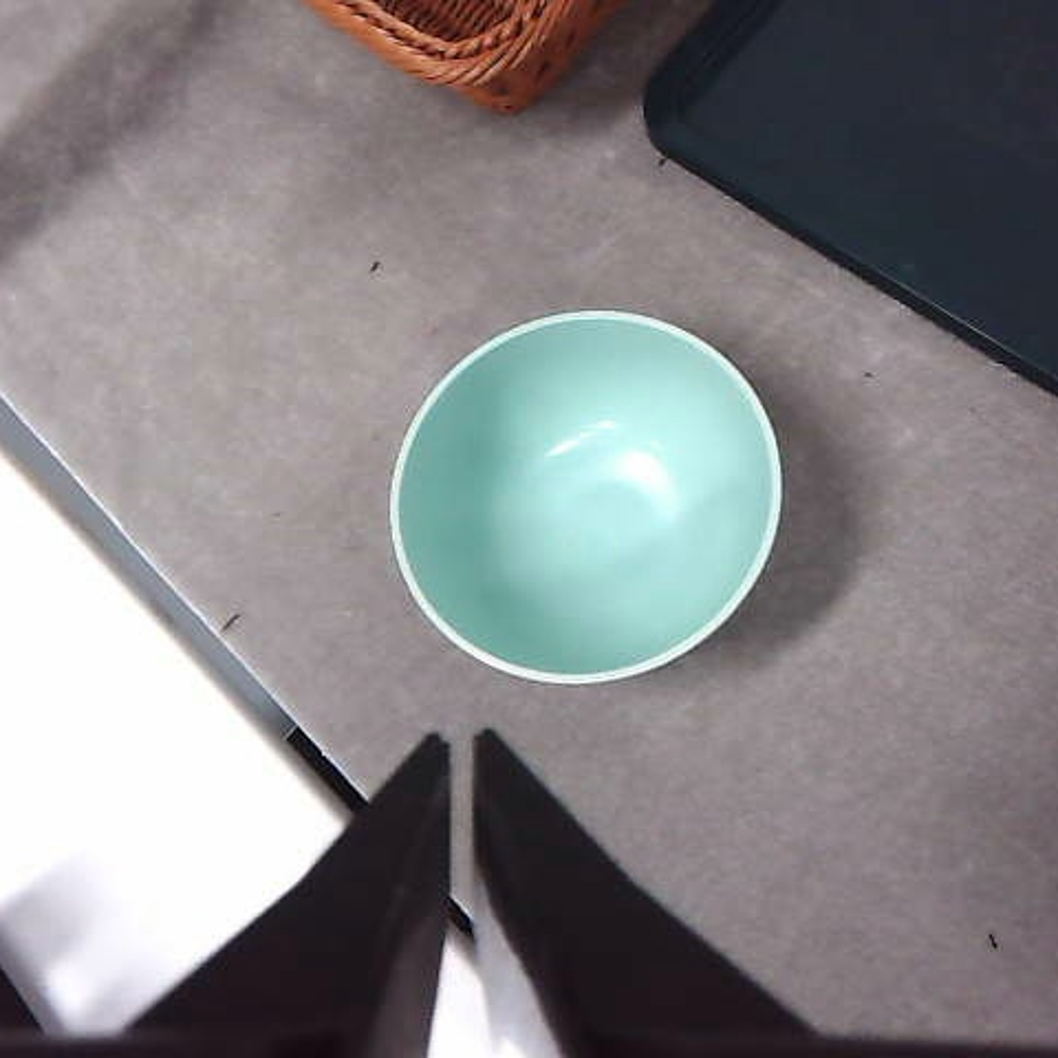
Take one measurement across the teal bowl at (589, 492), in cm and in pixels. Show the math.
Actual size ~ 11.8 cm
Edge pixels: (391, 498), (781, 498)
Apparent size = 781 - 391 = 390 px
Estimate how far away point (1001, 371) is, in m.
0.33
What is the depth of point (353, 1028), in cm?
6.8
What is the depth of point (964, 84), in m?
0.36
